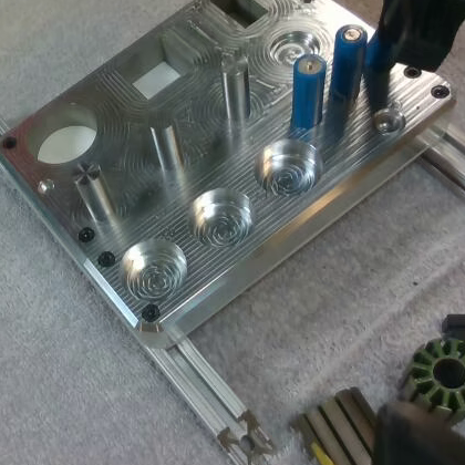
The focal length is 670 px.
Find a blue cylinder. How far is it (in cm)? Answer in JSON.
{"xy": [310, 68], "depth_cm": 38.1}
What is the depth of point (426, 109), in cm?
41.1
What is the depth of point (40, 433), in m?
0.424
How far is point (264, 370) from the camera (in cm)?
41.5
